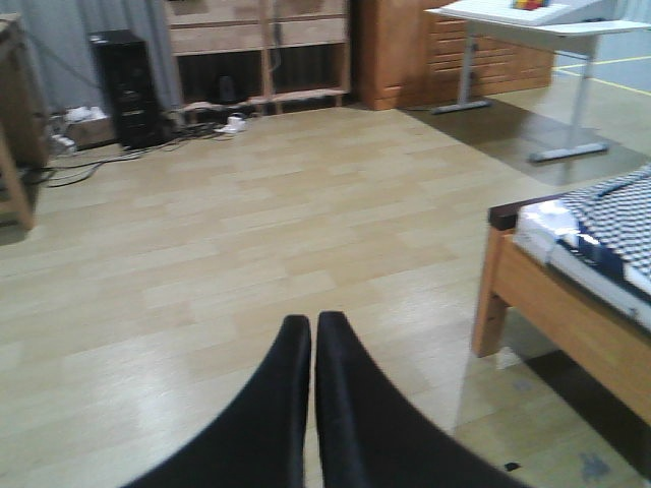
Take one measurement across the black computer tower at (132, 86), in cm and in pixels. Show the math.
True size: about 26.2 cm
Edges: (104, 94), (152, 82)
Size in the image = sqrt((152 - 104)^2 + (94 - 82)^2) = 49 px
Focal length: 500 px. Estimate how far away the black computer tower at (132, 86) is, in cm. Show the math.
Distance from the camera = focal length * true size / size in the image = 500 * 26.2 / 49 = 267.3 cm
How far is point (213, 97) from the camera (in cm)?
330.4
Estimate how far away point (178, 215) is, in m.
2.179
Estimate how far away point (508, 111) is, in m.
3.386
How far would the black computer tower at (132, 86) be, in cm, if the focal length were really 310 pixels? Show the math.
Distance from the camera = focal length * true size / size in the image = 310 * 26.2 / 49 = 165.8 cm
